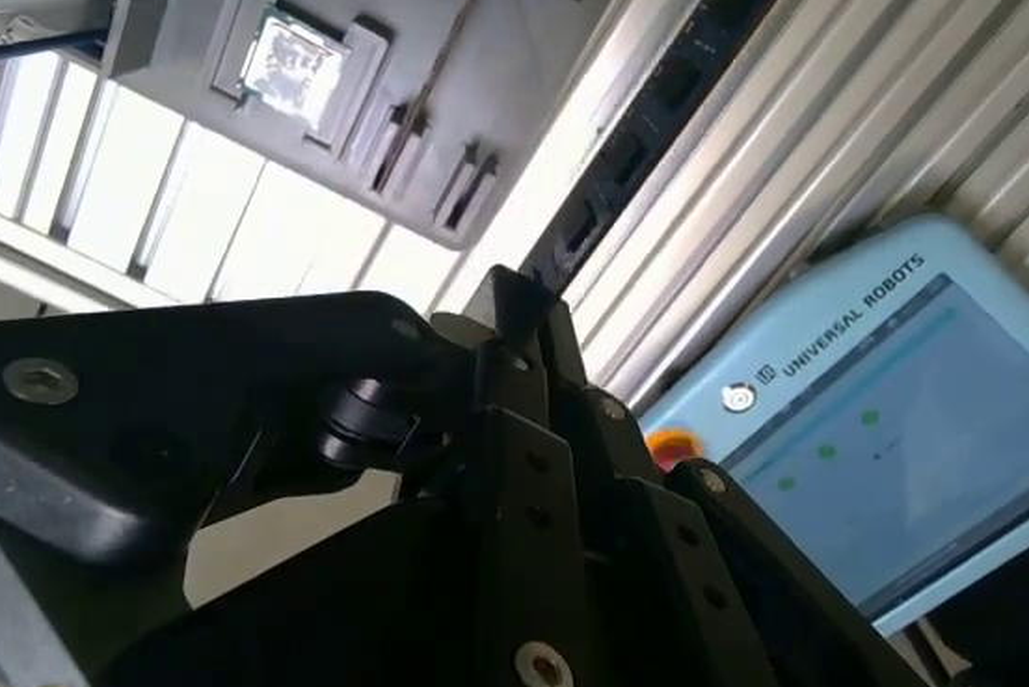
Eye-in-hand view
estimated width of the square silver processor chip @ x=294, y=64 - 0.037 metres
